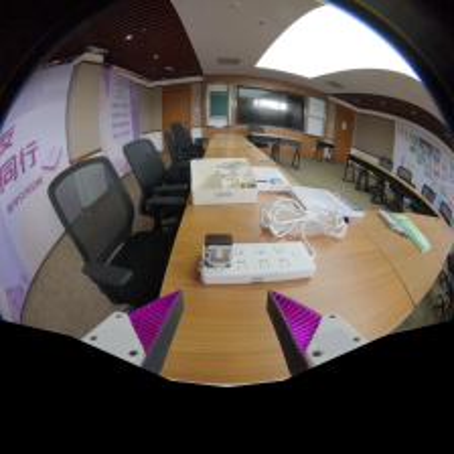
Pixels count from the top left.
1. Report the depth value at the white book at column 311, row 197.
58.9 cm
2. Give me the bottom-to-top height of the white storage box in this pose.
10.3 cm
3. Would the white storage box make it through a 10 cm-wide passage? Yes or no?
No
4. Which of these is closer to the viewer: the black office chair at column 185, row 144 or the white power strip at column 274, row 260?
The white power strip
